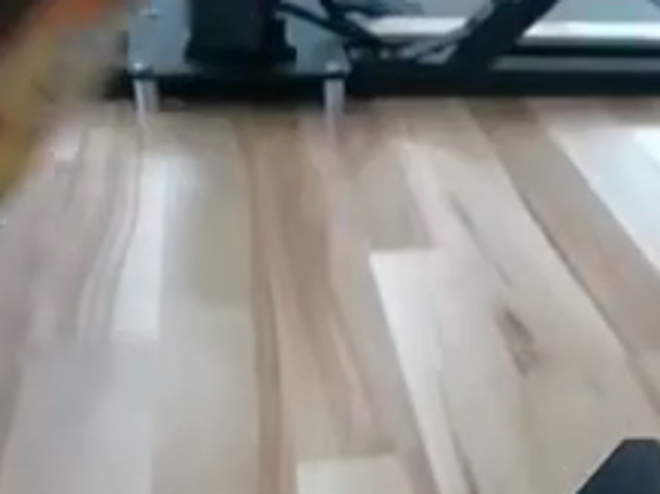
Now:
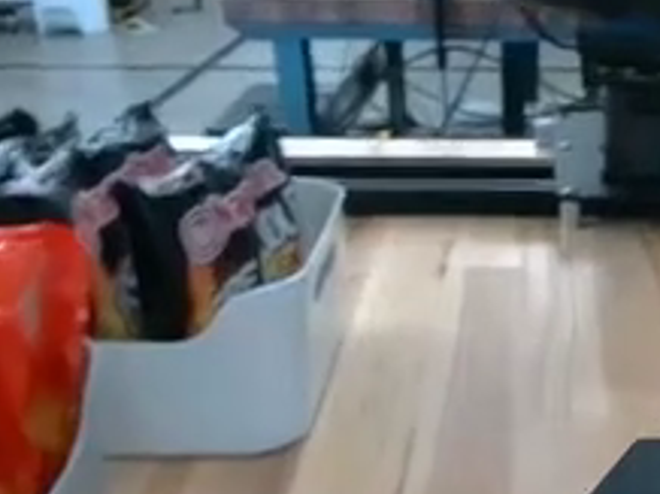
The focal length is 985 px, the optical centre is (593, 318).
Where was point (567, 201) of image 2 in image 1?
[141, 80]
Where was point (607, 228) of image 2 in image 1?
[195, 113]
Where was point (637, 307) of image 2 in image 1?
[218, 203]
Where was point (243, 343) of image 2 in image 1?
out of view
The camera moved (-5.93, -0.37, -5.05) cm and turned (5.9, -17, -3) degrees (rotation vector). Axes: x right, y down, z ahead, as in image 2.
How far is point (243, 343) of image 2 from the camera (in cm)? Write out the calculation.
Match in image 1: out of view, so can't triangulate
Depth by eye ≈ 39.1 cm
